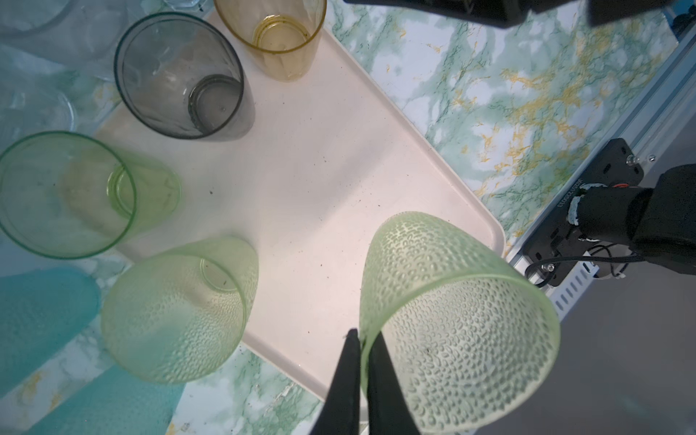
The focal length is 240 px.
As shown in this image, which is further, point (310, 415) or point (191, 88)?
point (310, 415)

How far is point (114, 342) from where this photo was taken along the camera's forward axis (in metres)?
0.140

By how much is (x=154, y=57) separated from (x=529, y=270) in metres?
0.419

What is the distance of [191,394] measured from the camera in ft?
0.808

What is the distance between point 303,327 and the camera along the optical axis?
0.261 m

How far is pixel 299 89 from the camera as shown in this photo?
24.3 centimetres

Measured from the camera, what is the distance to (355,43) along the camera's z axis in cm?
25.3

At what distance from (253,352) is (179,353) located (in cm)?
10.6

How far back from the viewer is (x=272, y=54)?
0.540 feet

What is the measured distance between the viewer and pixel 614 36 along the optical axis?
319mm

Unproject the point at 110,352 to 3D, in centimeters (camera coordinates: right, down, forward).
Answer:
(-14.5, 8.1, 13.9)

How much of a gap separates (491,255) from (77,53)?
34.3 cm

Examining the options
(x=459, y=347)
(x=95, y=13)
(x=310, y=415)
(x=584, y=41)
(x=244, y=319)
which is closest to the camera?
(x=459, y=347)

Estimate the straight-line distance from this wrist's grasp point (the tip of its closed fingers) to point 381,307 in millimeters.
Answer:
20

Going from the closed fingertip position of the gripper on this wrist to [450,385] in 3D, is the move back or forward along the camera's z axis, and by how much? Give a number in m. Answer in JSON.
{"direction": "forward", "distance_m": 0.018}

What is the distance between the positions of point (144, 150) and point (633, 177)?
573 millimetres

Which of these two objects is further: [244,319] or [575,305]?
[575,305]

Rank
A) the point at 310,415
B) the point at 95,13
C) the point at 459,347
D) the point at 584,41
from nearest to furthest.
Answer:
the point at 459,347 < the point at 95,13 < the point at 310,415 < the point at 584,41

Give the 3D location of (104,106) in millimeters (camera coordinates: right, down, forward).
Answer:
(-228, -77, 214)

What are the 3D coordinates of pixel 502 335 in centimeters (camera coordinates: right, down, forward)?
(6.3, 5.7, 11.1)

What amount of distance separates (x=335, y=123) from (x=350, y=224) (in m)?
0.100

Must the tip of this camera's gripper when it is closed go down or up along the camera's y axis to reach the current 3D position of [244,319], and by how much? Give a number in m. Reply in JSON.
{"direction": "down", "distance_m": 0.018}

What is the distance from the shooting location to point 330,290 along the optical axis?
26.4 cm

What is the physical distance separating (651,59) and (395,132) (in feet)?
1.266

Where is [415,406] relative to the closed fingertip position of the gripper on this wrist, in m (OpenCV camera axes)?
(0.024, 0.033, 0.013)

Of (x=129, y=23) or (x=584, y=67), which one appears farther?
(x=584, y=67)

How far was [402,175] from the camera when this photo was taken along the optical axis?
27.1cm
